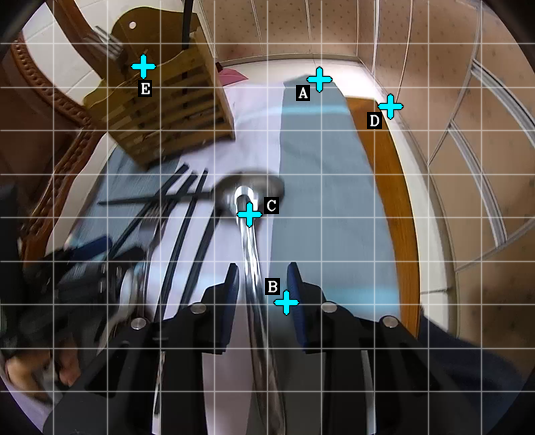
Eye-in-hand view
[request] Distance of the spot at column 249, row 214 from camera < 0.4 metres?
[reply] yep
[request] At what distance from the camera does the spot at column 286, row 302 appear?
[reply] 0.132 metres
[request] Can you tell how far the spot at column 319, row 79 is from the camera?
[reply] 0.248 metres
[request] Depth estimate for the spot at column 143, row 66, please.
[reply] 0.161 metres
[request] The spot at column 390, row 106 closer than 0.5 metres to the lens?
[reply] nope
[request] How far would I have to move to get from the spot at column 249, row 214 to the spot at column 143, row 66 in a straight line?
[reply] 0.219 metres
